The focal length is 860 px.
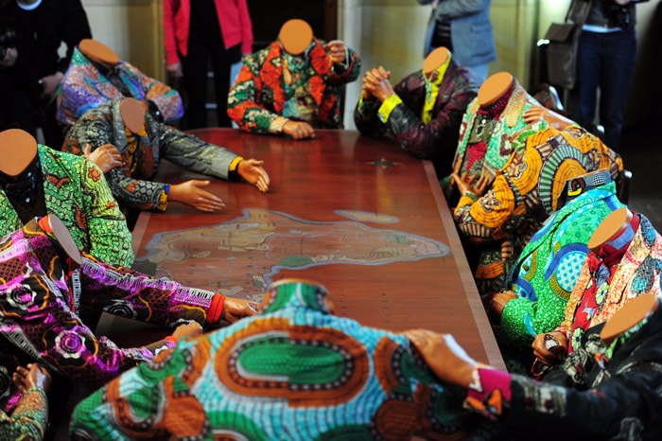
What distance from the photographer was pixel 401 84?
12.4ft

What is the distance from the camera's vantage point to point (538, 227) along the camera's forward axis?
2.70m

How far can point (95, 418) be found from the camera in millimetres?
1346

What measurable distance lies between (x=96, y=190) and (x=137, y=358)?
2.56 feet

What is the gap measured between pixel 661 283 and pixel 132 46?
16.3 feet

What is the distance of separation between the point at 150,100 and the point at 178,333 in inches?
77.4

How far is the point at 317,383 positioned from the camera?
1288 mm

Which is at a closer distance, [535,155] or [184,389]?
[184,389]

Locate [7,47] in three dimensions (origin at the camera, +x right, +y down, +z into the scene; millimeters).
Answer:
(-1635, -871, 4363)

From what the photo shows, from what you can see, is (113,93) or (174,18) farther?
(174,18)

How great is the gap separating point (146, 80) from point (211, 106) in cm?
267

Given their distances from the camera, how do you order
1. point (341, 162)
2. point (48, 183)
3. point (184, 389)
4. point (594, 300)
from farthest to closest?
point (341, 162) → point (48, 183) → point (594, 300) → point (184, 389)

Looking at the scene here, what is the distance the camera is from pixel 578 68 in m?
4.75

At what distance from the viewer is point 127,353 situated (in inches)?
69.6

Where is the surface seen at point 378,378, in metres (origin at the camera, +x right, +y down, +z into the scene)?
(0.07, 0.24, 1.30)

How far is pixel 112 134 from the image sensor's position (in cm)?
294

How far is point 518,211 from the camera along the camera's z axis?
2.67 m

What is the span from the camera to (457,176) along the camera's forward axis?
3195 millimetres

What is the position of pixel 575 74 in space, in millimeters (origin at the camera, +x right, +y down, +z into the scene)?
(1343, -802, 4746)

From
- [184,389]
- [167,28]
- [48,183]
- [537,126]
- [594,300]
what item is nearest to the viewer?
[184,389]

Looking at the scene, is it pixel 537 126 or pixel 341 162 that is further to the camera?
pixel 341 162

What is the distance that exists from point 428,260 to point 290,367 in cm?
118

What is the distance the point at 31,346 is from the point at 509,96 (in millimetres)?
1891
